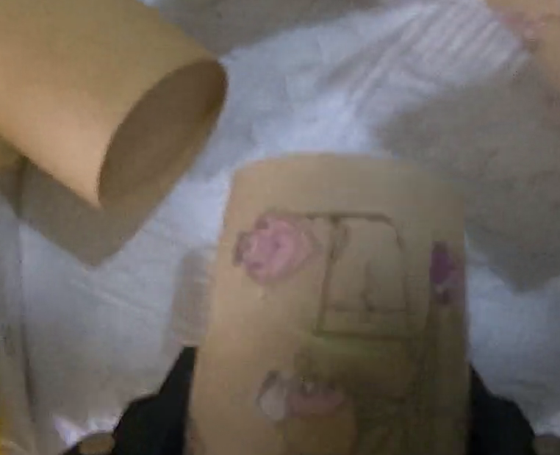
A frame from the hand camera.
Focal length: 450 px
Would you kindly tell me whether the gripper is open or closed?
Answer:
Open, with its fingers apart
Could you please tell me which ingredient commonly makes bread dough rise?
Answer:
Yeast
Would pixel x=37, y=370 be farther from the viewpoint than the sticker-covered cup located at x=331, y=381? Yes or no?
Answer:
Yes.
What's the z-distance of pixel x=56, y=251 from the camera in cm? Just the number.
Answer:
15.4
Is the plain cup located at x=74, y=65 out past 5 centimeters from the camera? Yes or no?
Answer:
Yes.
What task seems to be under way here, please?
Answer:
Picking up or moving paper cups
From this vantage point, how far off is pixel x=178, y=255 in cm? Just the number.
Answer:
14.1
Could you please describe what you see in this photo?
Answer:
A tan cup-like object with pink and purple pictures and dark outlines stands at the bottom, with dark gripper parts on either side of it. A plain tan cylinder with an open end lies at the upper left, and part of another tan object shows at the upper right. They all rest on a wrinkled white cloth, and the picture is a bit blurry.
